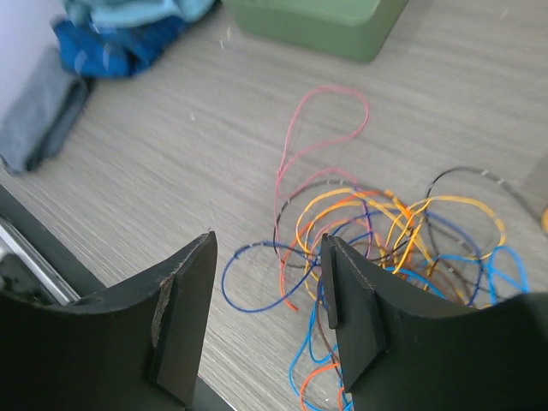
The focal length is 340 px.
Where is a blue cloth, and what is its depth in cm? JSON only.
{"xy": [94, 51], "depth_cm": 42.6}
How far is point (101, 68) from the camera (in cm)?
43.3
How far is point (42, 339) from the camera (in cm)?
4.6
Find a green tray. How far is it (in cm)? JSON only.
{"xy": [351, 29], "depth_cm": 29.8}
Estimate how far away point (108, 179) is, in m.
0.417
